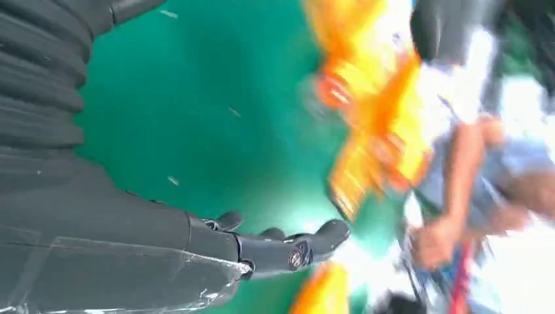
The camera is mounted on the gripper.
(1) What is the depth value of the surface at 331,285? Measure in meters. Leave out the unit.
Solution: 0.406
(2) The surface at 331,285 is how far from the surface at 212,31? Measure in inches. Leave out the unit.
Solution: 14.2
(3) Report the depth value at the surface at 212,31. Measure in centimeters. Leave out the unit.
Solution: 24.0
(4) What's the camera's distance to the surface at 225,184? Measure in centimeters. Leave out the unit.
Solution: 28.2
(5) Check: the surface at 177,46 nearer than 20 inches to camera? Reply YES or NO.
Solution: YES.
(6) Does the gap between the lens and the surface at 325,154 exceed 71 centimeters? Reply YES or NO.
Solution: NO.
